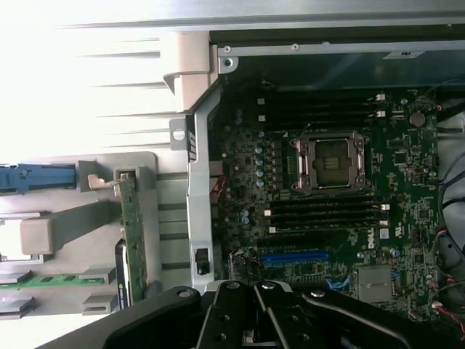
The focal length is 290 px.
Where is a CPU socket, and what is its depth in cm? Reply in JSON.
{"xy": [331, 158], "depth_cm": 35.9}
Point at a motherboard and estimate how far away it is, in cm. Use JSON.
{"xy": [323, 196], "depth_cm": 36.1}
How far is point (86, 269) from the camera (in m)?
0.372
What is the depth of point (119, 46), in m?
0.367
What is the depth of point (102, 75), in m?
0.369
